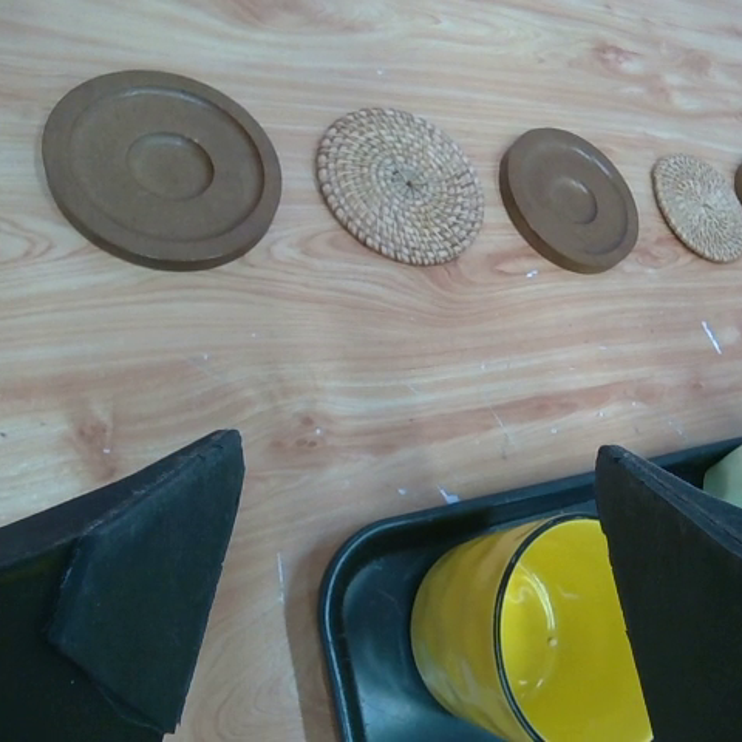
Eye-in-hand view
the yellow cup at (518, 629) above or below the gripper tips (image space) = below
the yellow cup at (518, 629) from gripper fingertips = 0.184 m
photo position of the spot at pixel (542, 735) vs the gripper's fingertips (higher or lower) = lower
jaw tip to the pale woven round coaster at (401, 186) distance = 0.246 m
